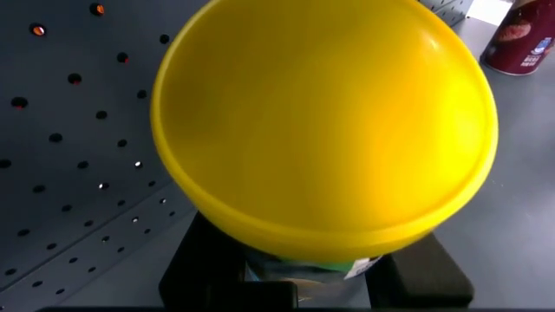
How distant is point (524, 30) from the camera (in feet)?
1.066

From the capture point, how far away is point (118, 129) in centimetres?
18.8

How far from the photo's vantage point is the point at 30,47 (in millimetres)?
134

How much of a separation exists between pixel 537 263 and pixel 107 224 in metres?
0.341

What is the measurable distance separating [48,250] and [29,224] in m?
0.031

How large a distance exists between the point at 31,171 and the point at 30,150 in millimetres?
15

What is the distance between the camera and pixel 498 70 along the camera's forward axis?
368 mm

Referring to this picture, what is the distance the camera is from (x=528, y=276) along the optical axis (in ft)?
0.707

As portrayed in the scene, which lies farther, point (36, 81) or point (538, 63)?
point (538, 63)

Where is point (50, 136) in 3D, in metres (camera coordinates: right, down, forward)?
(-0.134, -0.015, 0.164)

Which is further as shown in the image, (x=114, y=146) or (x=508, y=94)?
(x=508, y=94)

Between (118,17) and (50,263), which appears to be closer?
(118,17)

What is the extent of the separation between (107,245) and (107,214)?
3.3 centimetres

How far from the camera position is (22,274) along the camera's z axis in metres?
0.201

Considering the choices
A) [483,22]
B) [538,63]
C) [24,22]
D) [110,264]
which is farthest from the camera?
[483,22]

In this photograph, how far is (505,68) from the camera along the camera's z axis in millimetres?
359

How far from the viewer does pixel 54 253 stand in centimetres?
20.8

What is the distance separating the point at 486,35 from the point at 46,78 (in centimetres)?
54.8

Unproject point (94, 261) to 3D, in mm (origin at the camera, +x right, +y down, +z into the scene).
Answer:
(-153, 83, 233)

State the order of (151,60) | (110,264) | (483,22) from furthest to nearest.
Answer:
1. (483,22)
2. (110,264)
3. (151,60)

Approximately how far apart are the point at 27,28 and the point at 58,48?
1.4 cm

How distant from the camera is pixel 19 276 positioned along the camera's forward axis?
200 mm

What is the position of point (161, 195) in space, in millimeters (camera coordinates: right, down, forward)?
(-102, 30, 245)
